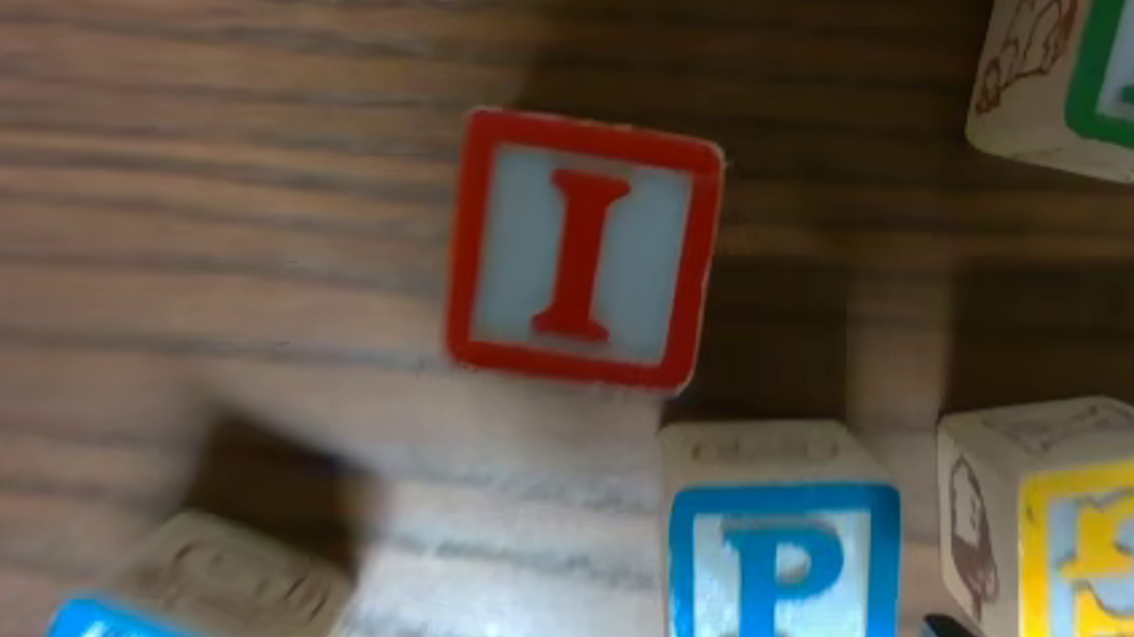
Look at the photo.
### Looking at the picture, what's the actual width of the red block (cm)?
2.9 cm

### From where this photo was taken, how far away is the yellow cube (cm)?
11.1 cm

